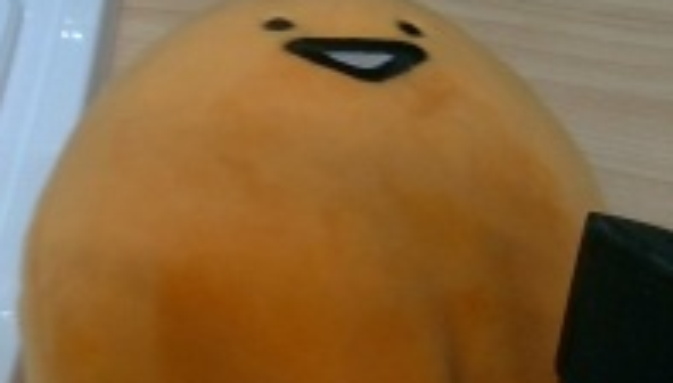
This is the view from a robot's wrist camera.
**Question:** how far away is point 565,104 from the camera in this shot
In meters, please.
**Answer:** 0.262

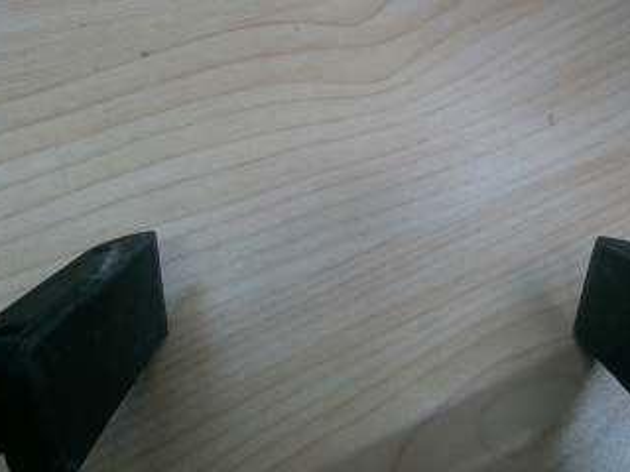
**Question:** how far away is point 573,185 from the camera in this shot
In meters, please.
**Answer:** 0.110

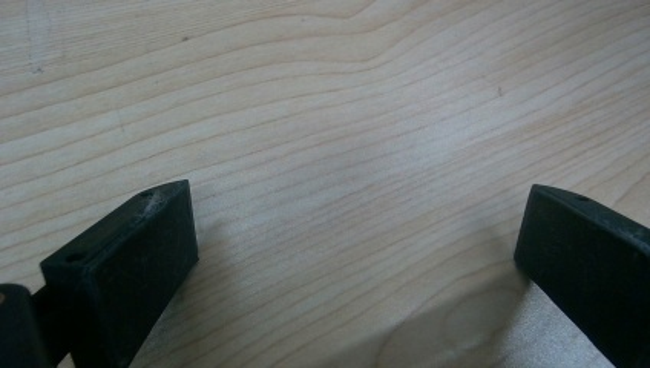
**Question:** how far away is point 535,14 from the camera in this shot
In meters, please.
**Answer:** 0.140

